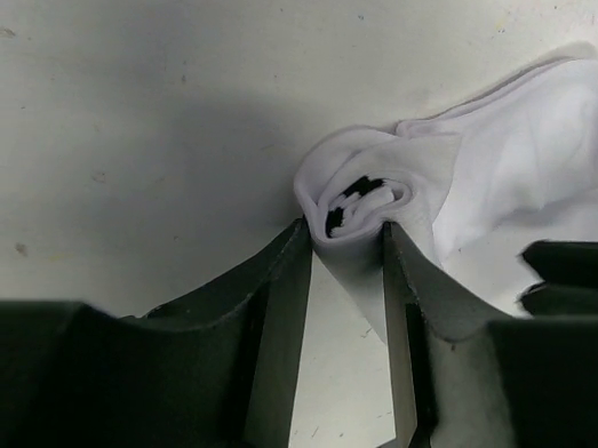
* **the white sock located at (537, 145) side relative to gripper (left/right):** Right
